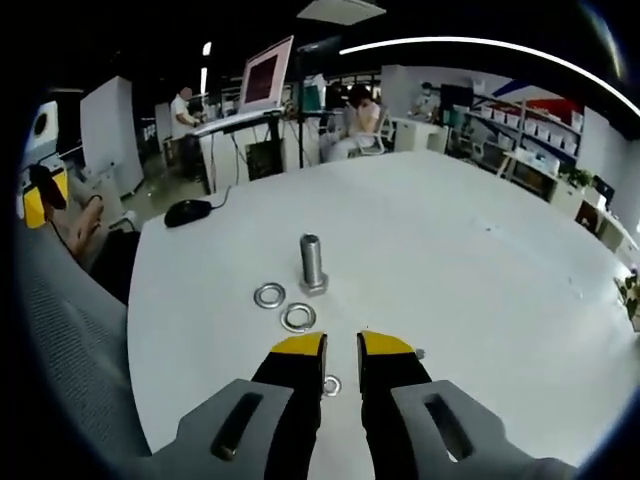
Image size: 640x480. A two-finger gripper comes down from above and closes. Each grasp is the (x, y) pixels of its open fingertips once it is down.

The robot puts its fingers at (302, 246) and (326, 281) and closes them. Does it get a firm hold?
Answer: Yes

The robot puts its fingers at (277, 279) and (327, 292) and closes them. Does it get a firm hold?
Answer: No

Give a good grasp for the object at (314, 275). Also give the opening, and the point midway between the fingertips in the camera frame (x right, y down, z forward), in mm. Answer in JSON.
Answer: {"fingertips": [[291, 262], [333, 262]], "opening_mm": 43, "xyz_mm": [-22, 24, 213]}

